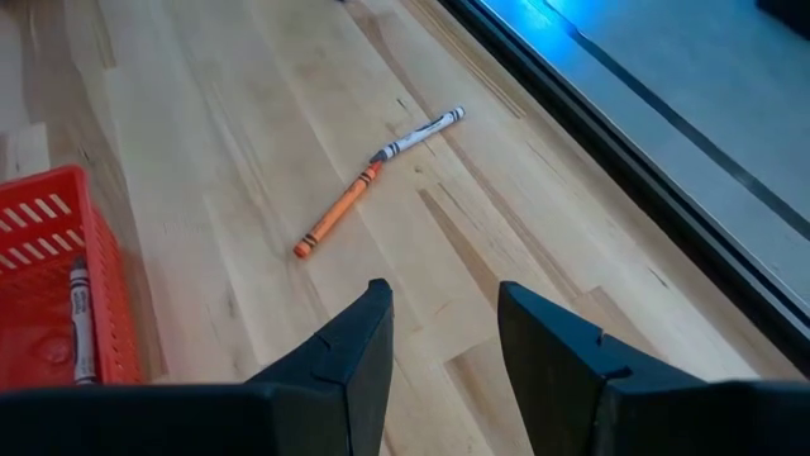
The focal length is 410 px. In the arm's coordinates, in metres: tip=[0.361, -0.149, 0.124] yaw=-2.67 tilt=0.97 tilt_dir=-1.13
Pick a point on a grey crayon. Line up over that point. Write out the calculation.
Grey crayon: pixel (79, 317)
Spot straight below the gripper: (421, 405)
Gap right in the image ≈ -0.189 m
Gap up in the image ≈ 0.039 m
Image right, in the arm's axes = (cos(yaw), sin(yaw)) = (cos(-2.67), sin(-2.67)) = (-0.891, -0.454)
Image up, in the arm's axes = (-sin(yaw), cos(yaw)) = (0.454, -0.891)
Move = gap right × image right + gap up × image up = -0.189 × (-0.891, -0.454) + 0.039 × (0.454, -0.891) = (0.186, 0.051) m
Target = tip + move = (0.361, -0.149) + (0.186, 0.051) = (0.547, -0.098) m
Distance to move = √(0.186² + 0.051²) = 0.193 m
Lined up before the move (within 0.02 m)? 0.193 ≥ 0.02, so no
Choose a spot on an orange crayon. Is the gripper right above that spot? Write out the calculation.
Orange crayon: pixel (336, 215)
Spot straight below the gripper: (421, 405)
Gap right in the image ≈ -0.057 m
Gap up in the image ≈ 0.115 m
Image right, in the arm's axes = (cos(yaw), sin(yaw)) = (cos(-2.67), sin(-2.67)) = (-0.891, -0.454)
Image up, in the arm's axes = (-sin(yaw), cos(yaw)) = (0.454, -0.891)
Move = gap right × image right + gap up × image up = -0.057 × (-0.891, -0.454) + 0.115 × (0.454, -0.891) = (0.103, -0.077) m
Target = tip + move = (0.361, -0.149) + (0.103, -0.077) = (0.464, -0.226) m
Distance to move = √(0.103² + (-0.077)²) = 0.129 m
Lined up (within 0.02 m)? 0.129 ≥ 0.02, so no
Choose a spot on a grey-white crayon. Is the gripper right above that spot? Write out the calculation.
Grey-white crayon: pixel (418, 133)
Spot straight below the gripper: (421, 405)
Gap right in the image ≈ -0.002 m
Gap up in the image ≈ 0.195 m
Image right, in the arm's axes = (cos(yaw), sin(yaw)) = (cos(-2.67), sin(-2.67)) = (-0.891, -0.454)
Image up, in the arm's axes = (-sin(yaw), cos(yaw)) = (0.454, -0.891)
Move = gap right × image right + gap up × image up = -0.002 × (-0.891, -0.454) + 0.195 × (0.454, -0.891) = (0.090, -0.173) m
Target = tip + move = (0.361, -0.149) + (0.090, -0.173) = (0.451, -0.322) m
Distance to move = √(0.090² + (-0.173)²) = 0.195 m
Lined up (within 0.02 m)? 0.195 ≥ 0.02, so no
